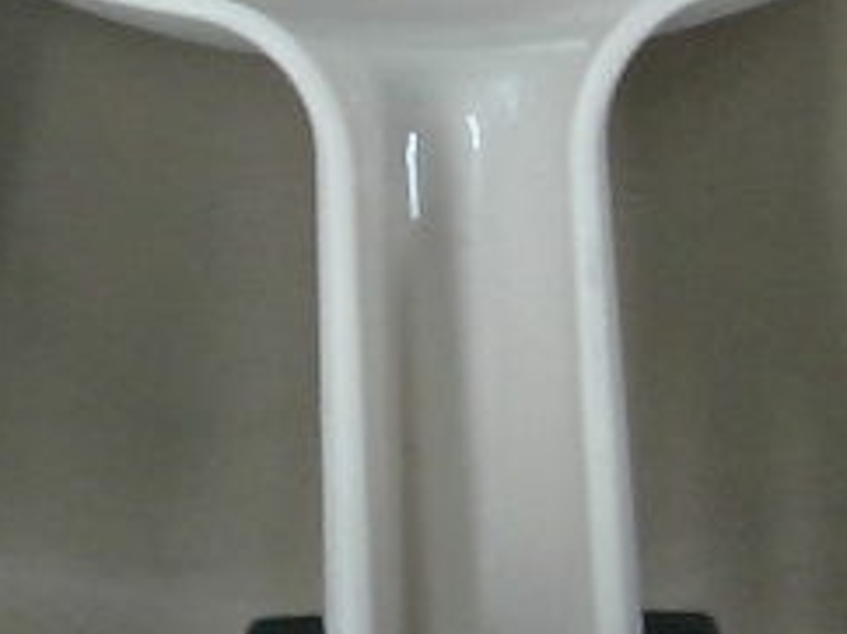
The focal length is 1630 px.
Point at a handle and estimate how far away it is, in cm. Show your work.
Location: (470, 383)
Endpoints: (327, 514), (628, 502)
Span in pixels = sqrt((628 - 327)**2 + (514 - 502)**2) = 301 px
Physical span ~ 2.8 cm
Distance = focal length * physical span / span in pixels = 1630 * 2.8 / 301 = 15.2 cm
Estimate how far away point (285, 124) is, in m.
0.240
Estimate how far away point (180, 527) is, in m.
0.236
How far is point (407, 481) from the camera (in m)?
0.159
